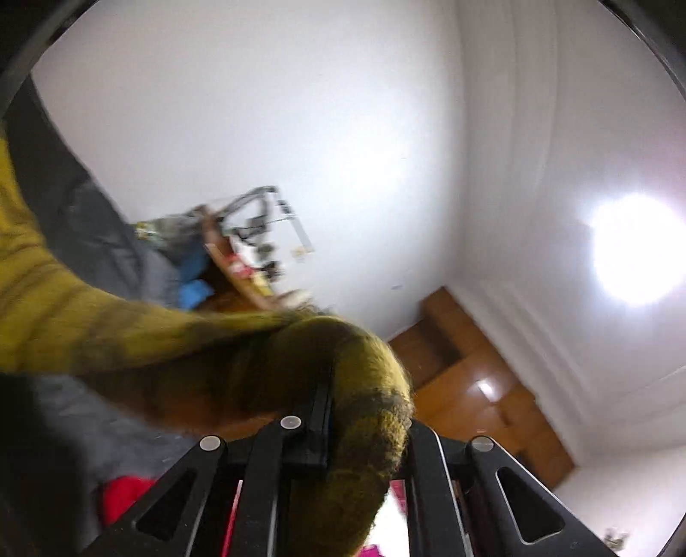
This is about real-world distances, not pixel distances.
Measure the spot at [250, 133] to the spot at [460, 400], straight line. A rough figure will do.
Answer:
The distance is about 11 ft.
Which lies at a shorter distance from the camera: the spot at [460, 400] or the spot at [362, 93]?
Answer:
Closer: the spot at [362, 93]
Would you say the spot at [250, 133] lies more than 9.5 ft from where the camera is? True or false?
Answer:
false
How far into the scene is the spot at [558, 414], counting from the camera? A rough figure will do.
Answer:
Around 8 ft.
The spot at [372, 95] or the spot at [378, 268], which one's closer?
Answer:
Going with the spot at [372, 95].
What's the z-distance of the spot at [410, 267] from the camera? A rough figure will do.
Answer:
I'd estimate 9 ft.
